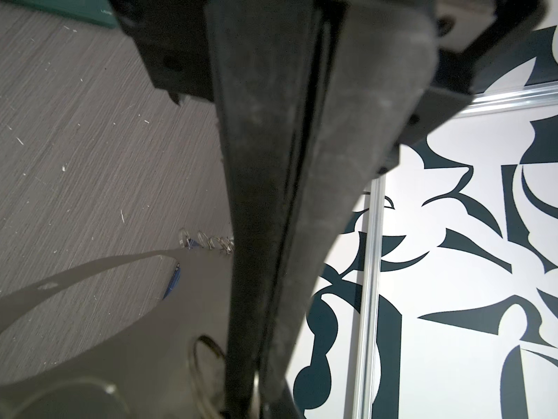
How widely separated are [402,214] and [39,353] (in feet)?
2.416

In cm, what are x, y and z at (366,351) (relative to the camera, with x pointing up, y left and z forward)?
(-26.8, -17.2, 49.0)

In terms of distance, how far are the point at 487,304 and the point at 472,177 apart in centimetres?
25.9

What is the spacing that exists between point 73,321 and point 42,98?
12.97 inches

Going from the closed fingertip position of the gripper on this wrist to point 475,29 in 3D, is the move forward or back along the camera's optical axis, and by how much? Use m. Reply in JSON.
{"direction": "back", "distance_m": 0.027}

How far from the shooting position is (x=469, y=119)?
0.642 metres

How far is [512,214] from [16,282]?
2.835ft

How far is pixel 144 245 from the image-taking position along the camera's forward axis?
18.09 inches

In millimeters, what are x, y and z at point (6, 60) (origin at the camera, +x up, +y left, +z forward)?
(187, 365, 278)

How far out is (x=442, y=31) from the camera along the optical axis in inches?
2.63

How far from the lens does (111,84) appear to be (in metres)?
0.397

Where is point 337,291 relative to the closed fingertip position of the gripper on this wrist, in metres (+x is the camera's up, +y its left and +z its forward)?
(-0.134, -0.147, 0.487)

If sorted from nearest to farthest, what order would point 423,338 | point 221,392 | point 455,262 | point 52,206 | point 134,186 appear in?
point 221,392, point 52,206, point 134,186, point 423,338, point 455,262

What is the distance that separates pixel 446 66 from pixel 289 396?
0.100 meters

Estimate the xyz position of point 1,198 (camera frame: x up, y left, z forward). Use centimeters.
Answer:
(1.5, 37.1, 27.4)

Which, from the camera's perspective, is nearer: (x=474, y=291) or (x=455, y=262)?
(x=474, y=291)

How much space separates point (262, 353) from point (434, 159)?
0.708 meters

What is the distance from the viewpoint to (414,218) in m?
0.585

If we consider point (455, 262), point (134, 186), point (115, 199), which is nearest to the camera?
point (115, 199)

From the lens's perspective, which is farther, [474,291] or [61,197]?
[474,291]

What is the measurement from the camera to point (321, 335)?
0.552 m

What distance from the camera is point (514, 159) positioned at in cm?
56.6

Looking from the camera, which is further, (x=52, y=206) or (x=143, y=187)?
(x=143, y=187)

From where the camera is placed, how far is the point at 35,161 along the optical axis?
305 mm

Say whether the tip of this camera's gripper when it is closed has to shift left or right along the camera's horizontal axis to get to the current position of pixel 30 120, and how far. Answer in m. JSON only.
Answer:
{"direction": "left", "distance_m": 0.344}

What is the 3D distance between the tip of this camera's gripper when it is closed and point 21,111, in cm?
43.9

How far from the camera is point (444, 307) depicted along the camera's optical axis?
49.4 cm
